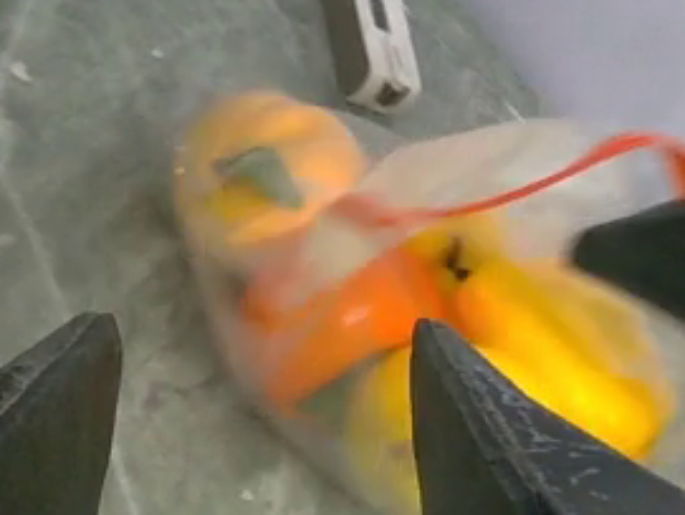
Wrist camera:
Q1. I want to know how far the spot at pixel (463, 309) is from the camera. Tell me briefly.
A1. Approximately 34.3 centimetres.

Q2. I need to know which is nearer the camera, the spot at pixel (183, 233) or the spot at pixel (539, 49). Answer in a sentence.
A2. The spot at pixel (183, 233) sits closer.

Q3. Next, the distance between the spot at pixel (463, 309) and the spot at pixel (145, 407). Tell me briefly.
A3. Around 12.9 centimetres.

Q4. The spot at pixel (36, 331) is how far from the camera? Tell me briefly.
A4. Maybe 36.6 centimetres.

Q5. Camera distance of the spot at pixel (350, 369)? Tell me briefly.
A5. Roughly 35.0 centimetres.

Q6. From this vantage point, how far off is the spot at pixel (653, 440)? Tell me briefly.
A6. 33.7 centimetres, roughly.

